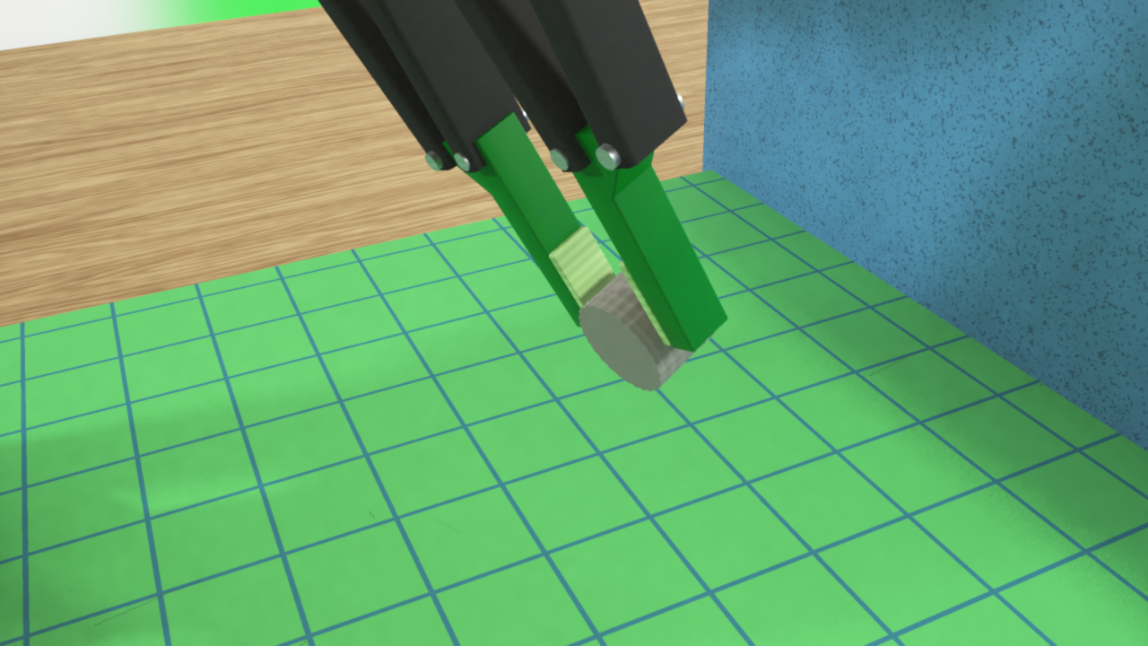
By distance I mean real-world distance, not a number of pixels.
distance from the spot at [19, 219] to the spot at [334, 404]?
Answer: 254 centimeters
How far does the camera sit from the spot at [552, 192]?
Answer: 23 centimeters
I'd like the distance from the camera to the spot at [648, 70].
Answer: 17 centimeters
Now determine: the spot at [334, 404] or the spot at [517, 542], which is farther from the camera?
Answer: the spot at [334, 404]
depth from camera for the spot at [19, 219]
Answer: 264 centimeters
